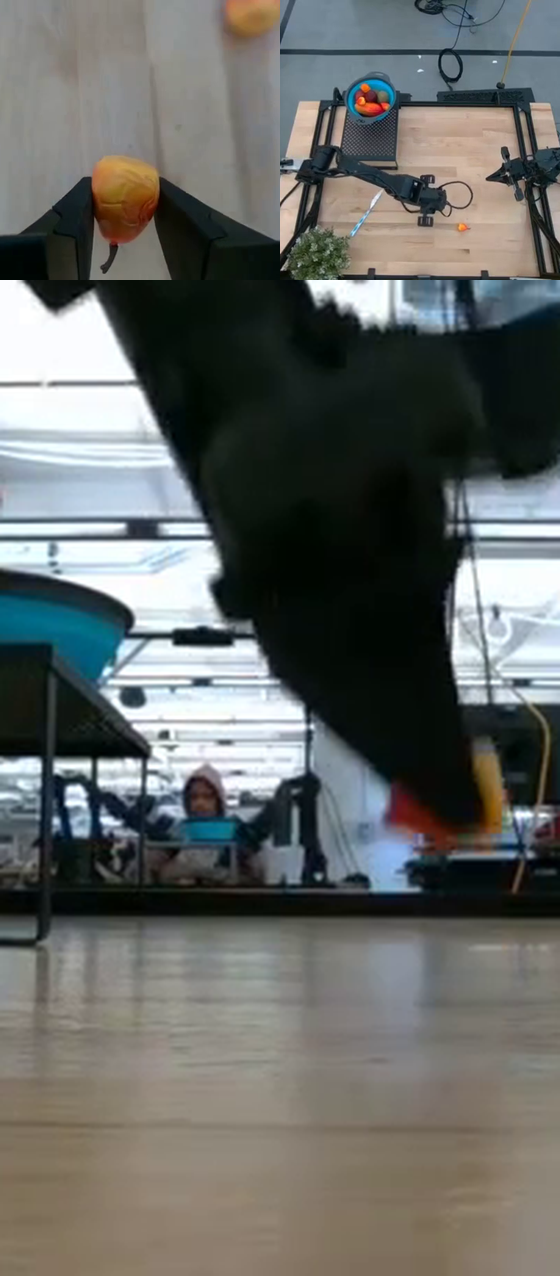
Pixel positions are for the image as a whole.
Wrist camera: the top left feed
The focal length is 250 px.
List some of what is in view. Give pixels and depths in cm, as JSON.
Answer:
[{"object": "small orange-yellow fruit", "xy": [124, 197], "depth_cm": 8.8}]

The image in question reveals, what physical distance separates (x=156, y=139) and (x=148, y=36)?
0.221ft

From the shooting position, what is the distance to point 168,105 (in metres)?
0.162

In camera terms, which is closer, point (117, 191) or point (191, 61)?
point (117, 191)

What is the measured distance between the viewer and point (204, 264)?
0.215 feet

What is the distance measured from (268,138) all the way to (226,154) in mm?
27

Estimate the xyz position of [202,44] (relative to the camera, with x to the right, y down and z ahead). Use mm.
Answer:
(39, -60, 168)

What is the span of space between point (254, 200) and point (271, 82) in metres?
0.072

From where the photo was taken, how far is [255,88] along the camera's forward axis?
16.6 cm

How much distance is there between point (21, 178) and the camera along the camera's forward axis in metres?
0.150

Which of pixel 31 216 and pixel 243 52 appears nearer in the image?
pixel 31 216

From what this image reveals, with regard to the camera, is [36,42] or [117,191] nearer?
[117,191]

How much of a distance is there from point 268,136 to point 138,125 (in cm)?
7.7

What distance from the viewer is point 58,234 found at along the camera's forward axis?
0.190ft

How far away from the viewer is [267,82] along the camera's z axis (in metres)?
0.167

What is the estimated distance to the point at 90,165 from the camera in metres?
0.154

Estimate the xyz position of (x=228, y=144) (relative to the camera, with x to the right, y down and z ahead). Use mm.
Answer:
(52, 3, 161)

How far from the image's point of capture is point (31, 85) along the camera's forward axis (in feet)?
0.518
